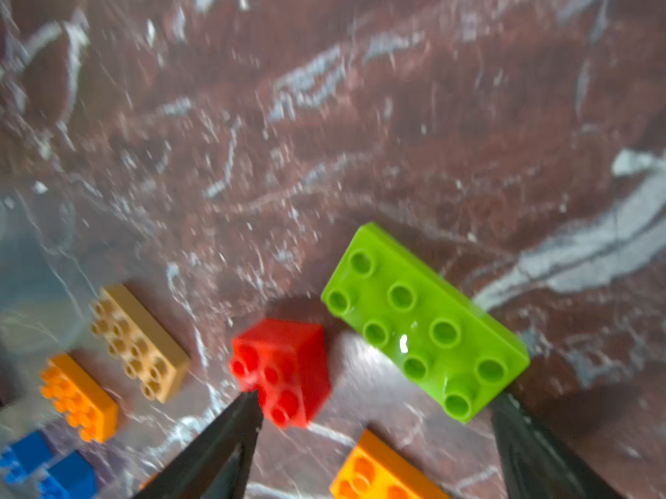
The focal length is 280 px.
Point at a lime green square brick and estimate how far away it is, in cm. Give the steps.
Position in the image: (451, 349)
Endpoints: (344, 255), (500, 391)
Size in pixels = sqrt((500 - 344)^2 + (391 - 255)^2) = 207 px
Real size: about 6.1 cm
Distance from the camera = focal length * real size / size in pixels = 280 * 6.1 / 207 = 8.3 cm
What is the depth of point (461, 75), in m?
0.081
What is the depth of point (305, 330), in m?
0.116
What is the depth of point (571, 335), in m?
0.085
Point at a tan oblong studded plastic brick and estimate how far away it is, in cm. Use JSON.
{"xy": [137, 338], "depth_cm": 15.7}
